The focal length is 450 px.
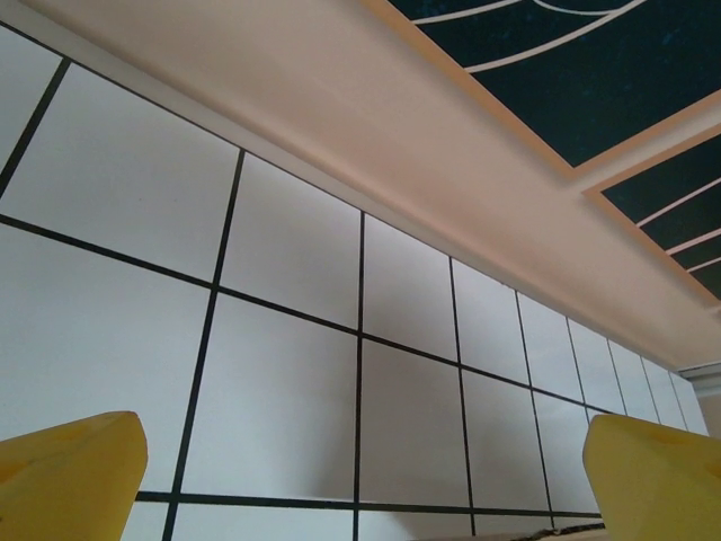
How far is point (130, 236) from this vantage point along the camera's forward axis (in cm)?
21.7

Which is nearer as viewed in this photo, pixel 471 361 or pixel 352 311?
pixel 352 311

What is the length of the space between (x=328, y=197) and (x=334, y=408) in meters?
0.146

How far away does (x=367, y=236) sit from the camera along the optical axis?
33.1cm

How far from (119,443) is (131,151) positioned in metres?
0.192

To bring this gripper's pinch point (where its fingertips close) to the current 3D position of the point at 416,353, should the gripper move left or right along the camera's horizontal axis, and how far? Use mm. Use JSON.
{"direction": "right", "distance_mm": 40}

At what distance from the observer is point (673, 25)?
247 millimetres

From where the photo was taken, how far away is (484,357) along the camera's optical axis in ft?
1.219

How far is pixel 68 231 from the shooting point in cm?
19.9

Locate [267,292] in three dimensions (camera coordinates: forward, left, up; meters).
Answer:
(0.256, 0.052, -0.011)

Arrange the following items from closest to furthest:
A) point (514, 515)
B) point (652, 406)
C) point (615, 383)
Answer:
point (514, 515) < point (615, 383) < point (652, 406)

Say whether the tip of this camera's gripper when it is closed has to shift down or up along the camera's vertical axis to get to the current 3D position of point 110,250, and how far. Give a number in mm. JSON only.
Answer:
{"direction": "up", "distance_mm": 45}

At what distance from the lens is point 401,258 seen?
346 millimetres

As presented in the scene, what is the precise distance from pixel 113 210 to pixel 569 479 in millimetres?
408

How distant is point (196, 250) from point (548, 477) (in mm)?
330

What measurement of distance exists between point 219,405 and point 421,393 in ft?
0.477

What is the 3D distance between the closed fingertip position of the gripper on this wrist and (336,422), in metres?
0.169

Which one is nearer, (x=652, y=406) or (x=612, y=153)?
(x=612, y=153)

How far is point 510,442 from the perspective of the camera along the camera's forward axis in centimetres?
35.1

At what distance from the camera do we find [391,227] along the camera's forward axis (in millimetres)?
355

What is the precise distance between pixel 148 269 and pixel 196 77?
13.4 cm

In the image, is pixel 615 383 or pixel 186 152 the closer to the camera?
pixel 186 152

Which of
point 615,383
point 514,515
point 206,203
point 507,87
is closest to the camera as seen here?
point 206,203

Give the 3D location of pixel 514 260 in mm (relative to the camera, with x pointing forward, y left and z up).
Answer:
(454, -159, 12)

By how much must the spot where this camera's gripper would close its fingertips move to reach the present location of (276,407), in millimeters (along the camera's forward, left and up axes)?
(140, 44, -36)

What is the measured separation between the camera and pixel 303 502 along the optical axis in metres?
0.224

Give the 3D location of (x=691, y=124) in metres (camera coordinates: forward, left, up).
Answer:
(0.306, -0.231, 0.103)
